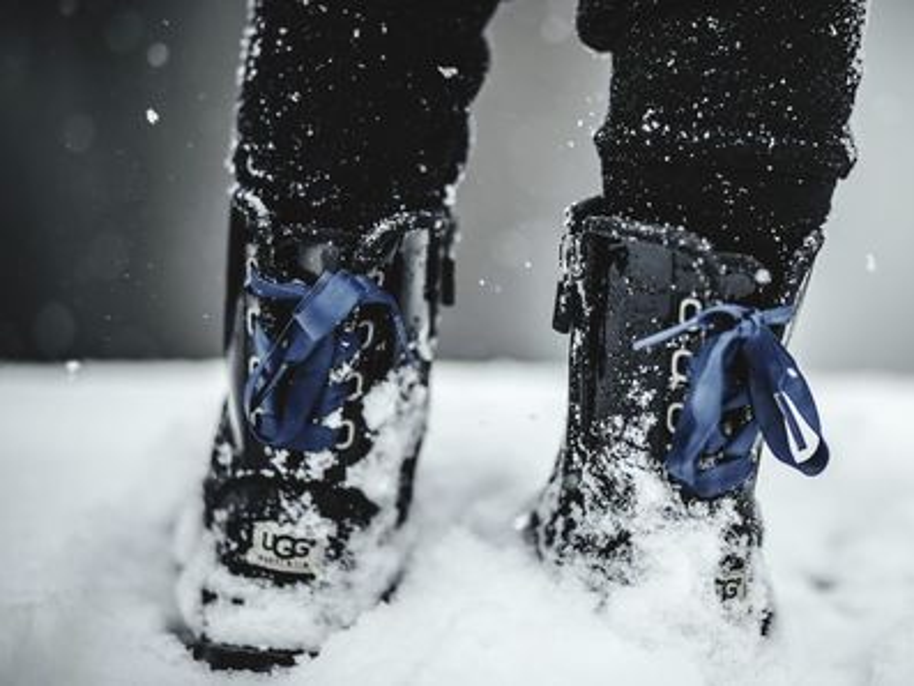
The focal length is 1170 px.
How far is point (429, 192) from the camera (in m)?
0.654
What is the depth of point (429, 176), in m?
0.649
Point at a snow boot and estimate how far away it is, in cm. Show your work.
Location: (311, 433)
Edge pixels: (256, 668), (381, 222)
Size in the image = sqrt((381 - 256)^2 + (668 - 222)^2) = 463 px
Real size ≈ 24.0 cm
Depth = focal length * real size / size in the image = 1170 * 24.0 / 463 = 60.6 cm
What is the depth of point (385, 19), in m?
0.609
